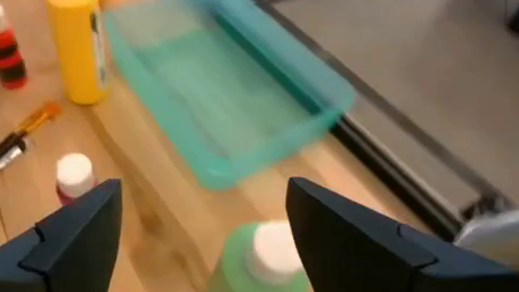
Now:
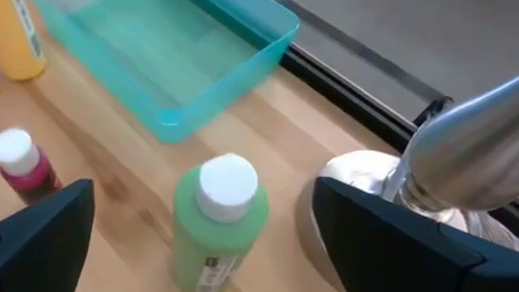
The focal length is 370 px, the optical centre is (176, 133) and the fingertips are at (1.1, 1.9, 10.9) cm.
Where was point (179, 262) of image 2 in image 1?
out of view
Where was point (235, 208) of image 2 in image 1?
[280, 274]
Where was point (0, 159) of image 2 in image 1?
[60, 178]
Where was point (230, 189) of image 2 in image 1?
[280, 255]
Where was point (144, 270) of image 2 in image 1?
out of view
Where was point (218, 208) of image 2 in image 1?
[265, 269]
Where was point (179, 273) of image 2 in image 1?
out of view
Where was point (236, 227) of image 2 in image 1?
out of view
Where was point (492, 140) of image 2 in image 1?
out of view
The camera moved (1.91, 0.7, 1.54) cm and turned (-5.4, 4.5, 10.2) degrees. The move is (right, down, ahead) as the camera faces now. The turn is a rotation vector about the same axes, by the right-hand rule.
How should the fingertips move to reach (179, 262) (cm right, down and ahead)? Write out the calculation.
In image 1: out of view, so can't triangulate
Estimated depth ≈ 24.6 cm
Right of the camera = (x − centre x) × depth / focal length = (179 − 176) × 24.6 / 370 = 0.2 cm
Down from the camera = (y − centre y) × depth / focal length = (262 − 133) × 24.6 / 370 = 8.6 cm
From the fingertips = (right, down, depth) − fingertips = (0.2, 8.6, 24.6) − (1.1, 1.9, 10.9) = (-0.9, 6.7, 13.7) cm
Would closing now pinch that exact spot? no
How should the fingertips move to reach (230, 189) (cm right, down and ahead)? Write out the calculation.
In image 1: (280, 255)
Lens distortion: small
Corrected for the turn = (280, 255) rotated by (5.4, -4.5, -10.2) degrees = (263, 199)
Parallax in x = 263 − 230 = 33 px
Pixels from centre = 263 − 176 = 87 px
Depth = (focal length × move right − pixels from centre × move ahead) / parallax = (370 × 1.91 − 87 × 1.54) / 33 = (706.7 − 133.98) / 33 = 572.72 / 33 = 17.4 cm
Right of the camera = (x − centre x) × depth / focal length = (230 − 176) × 17.4 / 370 = 2.5 cm
Down from the camera = (y − centre y) × depth / focal length = (189 − 133) × 17.4 / 370 = 2.6 cm
From the fingertips = (right, down, depth) − fingertips = (2.5, 2.6, 17.4) − (1.1, 1.9, 10.9) = (1.4, 0.7, 6.5) cm
Would closing now pinch that exact spot? no
